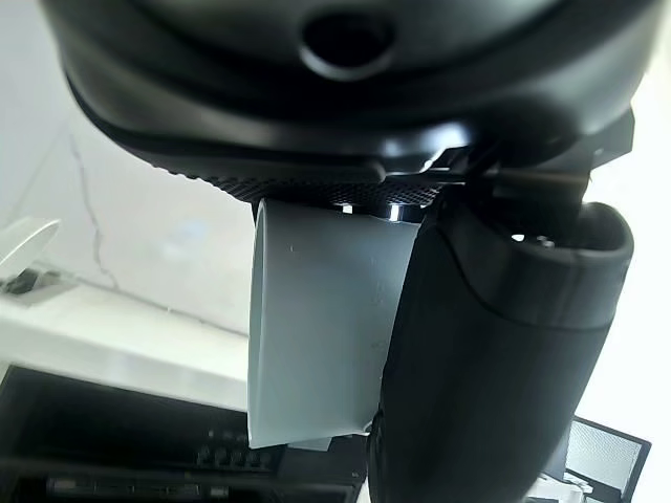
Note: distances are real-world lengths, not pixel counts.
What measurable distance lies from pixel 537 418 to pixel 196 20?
88 mm

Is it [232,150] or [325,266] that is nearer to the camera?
[232,150]

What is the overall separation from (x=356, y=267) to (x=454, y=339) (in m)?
0.038

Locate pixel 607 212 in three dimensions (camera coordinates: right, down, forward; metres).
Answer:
(0.050, -0.010, 0.061)

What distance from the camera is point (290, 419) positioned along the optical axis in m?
0.092

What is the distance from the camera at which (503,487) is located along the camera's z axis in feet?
0.234

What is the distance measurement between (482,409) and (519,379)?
0.40 inches

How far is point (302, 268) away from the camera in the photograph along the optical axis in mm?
90

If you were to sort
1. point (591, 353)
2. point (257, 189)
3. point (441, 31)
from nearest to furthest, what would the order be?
point (441, 31) < point (591, 353) < point (257, 189)

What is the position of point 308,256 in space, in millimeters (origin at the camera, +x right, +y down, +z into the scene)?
(-12, -2, 91)

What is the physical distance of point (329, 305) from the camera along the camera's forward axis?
0.091m

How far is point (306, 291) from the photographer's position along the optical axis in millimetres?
90

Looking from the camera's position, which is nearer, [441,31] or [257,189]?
[441,31]

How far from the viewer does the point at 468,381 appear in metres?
0.065

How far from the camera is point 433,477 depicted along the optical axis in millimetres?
76

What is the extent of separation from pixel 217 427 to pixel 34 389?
0.689 ft

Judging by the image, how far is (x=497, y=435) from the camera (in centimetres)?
6.7

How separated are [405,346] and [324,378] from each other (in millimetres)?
29

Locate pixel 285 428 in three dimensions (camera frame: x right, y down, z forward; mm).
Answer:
(-19, 47, 93)

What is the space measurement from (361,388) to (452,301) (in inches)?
1.78

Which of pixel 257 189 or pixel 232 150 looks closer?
pixel 232 150

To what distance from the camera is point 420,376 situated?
72mm

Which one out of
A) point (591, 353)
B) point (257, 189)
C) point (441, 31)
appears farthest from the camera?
point (257, 189)
